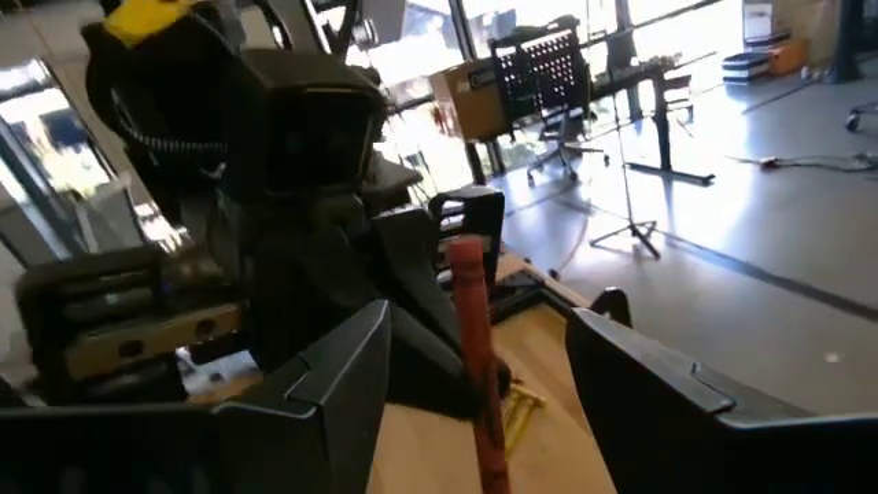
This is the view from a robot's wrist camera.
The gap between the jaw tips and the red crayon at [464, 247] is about 0.020 metres.
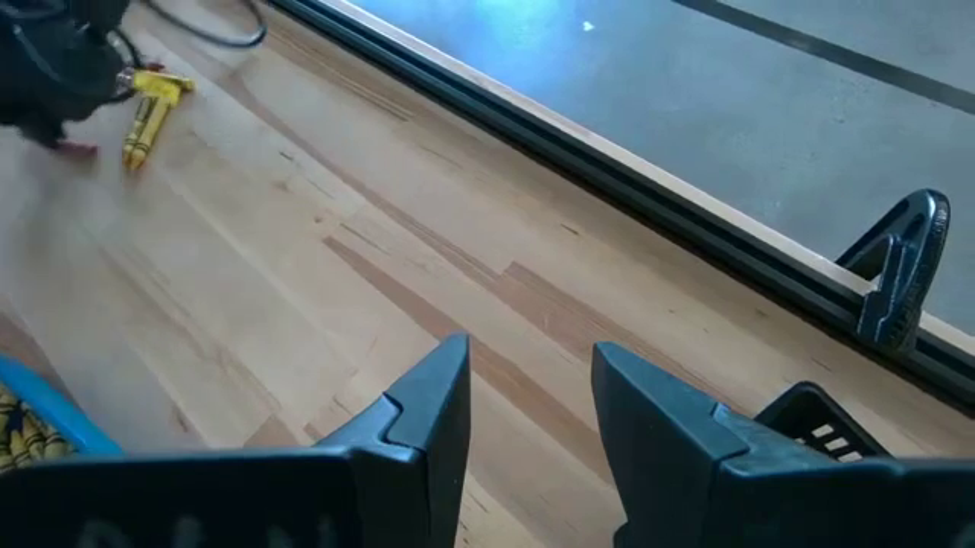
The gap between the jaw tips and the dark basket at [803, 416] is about 0.173 metres.
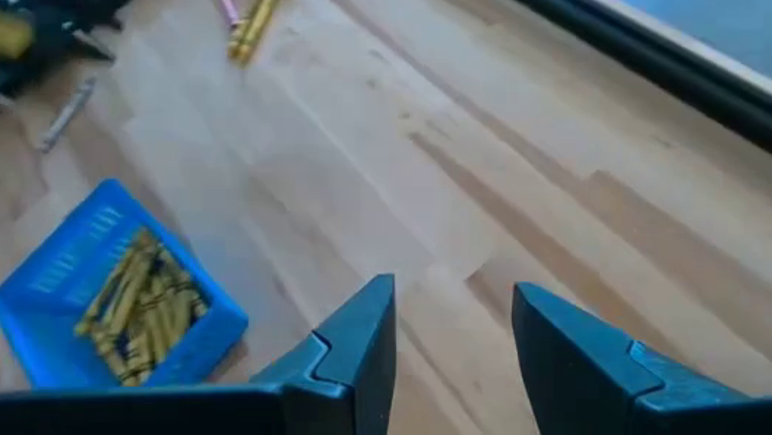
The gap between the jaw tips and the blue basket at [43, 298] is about 0.363 metres.
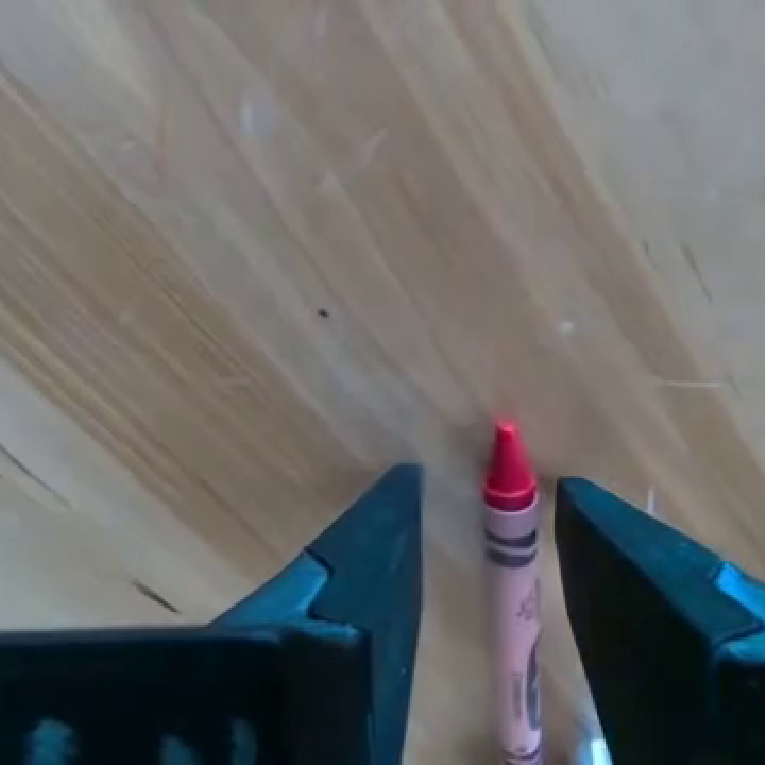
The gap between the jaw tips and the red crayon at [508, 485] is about 0.005 metres.
